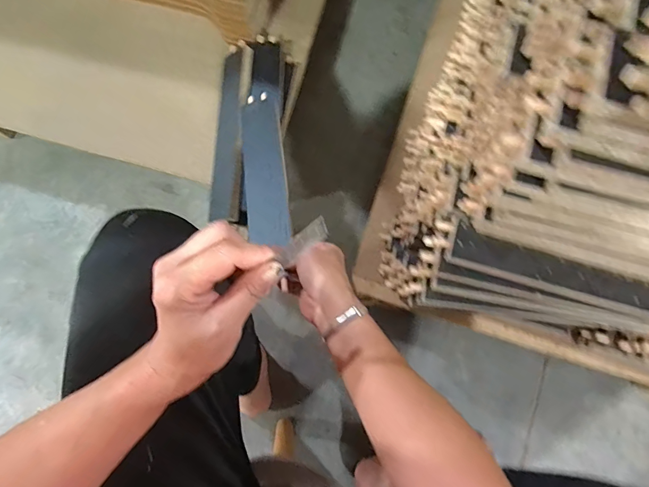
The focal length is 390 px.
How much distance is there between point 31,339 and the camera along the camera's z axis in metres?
0.688

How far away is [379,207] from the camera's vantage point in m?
0.667

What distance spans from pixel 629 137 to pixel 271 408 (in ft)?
2.073

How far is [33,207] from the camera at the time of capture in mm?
730

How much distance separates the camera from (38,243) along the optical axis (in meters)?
0.727

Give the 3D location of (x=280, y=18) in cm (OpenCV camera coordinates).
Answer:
(-7.8, -39.6, 68.5)

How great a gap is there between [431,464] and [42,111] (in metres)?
1.089

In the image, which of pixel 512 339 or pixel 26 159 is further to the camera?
pixel 26 159

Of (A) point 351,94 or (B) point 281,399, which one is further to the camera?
(A) point 351,94

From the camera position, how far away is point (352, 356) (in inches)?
14.38

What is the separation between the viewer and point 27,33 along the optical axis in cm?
77.4

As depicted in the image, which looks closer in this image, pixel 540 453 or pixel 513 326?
pixel 513 326

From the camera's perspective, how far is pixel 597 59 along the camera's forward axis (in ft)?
0.820

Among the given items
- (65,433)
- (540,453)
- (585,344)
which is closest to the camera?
(65,433)

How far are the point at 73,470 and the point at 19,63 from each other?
917 mm

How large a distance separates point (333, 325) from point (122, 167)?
609 millimetres

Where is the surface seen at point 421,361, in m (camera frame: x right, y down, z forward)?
(0.176, 0.216, 0.727)

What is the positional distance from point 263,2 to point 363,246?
43.9 centimetres

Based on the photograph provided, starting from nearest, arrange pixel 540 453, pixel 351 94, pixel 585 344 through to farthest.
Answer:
pixel 585 344, pixel 540 453, pixel 351 94

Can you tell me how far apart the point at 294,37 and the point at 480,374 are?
0.688m

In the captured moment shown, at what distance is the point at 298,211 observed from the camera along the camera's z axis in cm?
73.9

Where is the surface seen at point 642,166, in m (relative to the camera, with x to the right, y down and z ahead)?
(0.214, -0.052, 0.278)

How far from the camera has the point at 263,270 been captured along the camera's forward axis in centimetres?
27.1
